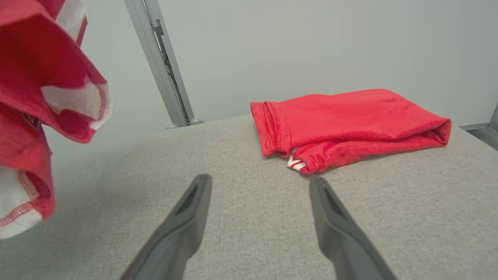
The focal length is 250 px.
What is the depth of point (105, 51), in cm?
58.1
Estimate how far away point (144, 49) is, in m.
0.59
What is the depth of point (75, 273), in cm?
20.2
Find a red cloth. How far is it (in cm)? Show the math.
Location: (327, 130)
Edge pixels: (260, 141), (437, 116)
Size in the image = √((437 − 260)² + (141 − 116)²) = 179 px
Physical size ≈ 20.8 cm
Depth = focal length × physical size ÷ size in the image = 250 × 20.8 ÷ 179 = 29.1 cm
